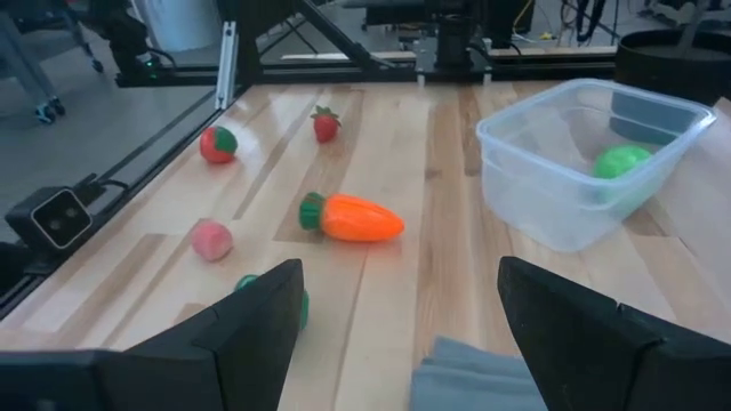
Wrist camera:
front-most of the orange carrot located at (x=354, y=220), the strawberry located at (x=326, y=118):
the orange carrot
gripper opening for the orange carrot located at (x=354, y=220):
4 centimetres
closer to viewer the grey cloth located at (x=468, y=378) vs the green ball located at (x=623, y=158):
the grey cloth
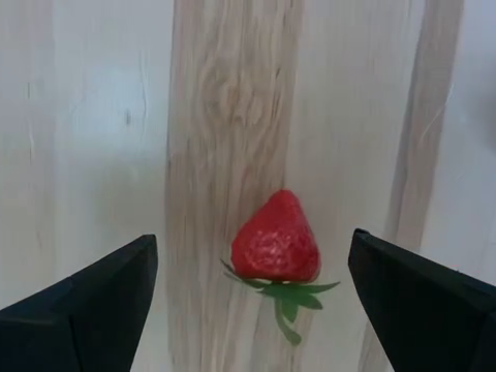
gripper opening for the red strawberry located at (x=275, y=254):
3 centimetres
